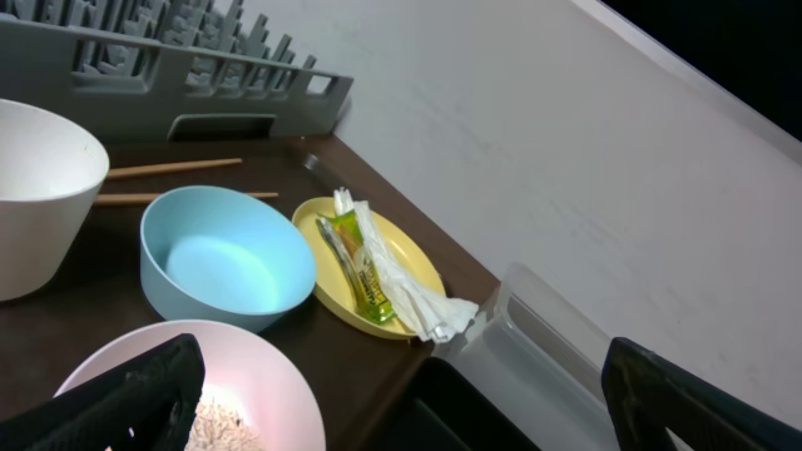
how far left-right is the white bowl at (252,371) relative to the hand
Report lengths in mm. 86 mm to the left.
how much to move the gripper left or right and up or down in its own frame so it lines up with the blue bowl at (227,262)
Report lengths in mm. 137 mm to the left / 91 mm down.
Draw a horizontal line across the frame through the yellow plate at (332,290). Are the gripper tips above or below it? Below.
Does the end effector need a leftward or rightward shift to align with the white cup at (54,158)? Left.
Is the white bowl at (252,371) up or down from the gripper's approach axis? Down.
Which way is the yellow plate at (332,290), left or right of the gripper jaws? Left.
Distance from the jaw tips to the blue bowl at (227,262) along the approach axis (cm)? 20.8 cm.
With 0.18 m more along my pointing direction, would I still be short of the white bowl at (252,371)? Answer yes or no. No.
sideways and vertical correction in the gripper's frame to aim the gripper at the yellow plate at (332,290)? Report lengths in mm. 61 mm to the left / 140 mm down.
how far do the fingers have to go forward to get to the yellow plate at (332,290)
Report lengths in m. 0.243 m.
